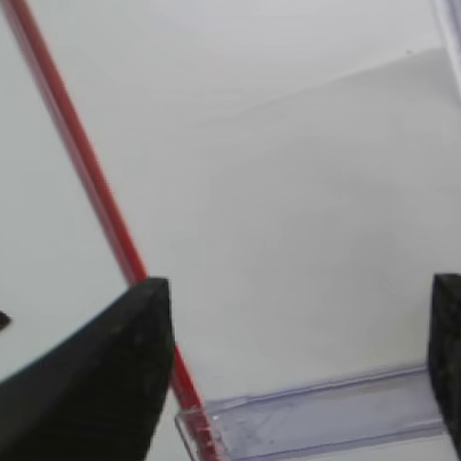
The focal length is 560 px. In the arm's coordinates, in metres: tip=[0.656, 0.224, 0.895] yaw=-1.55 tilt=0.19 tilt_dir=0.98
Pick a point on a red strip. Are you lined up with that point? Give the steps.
Red strip: at (38, 57)
Spot straight below the gripper: (341, 182)
Gap right in the picture: about -0.127 m
Gap up in the picture: about 0.049 m
Picture right, in the arm's axes = (cos(yaw), sin(yaw)) = (cos(-1.55), sin(-1.55)) = (0.021, -1.000)
Picture up, in the arm's axes = (-sin(yaw), cos(yaw)) = (1.000, 0.021)
Move = gap right * picture right + gap up * picture up = -0.127 * (0.021, -1.000) + 0.049 * (1.000, 0.021) = (0.046, 0.128) m
New position = tip + move = (0.656, 0.224) + (0.046, 0.128) = (0.702, 0.352) m
Distance to move = sqrt(0.046^2 + 0.128^2) = 0.136 m
Lined up (within 0.02 m)? 0.136 >= 0.02, so no
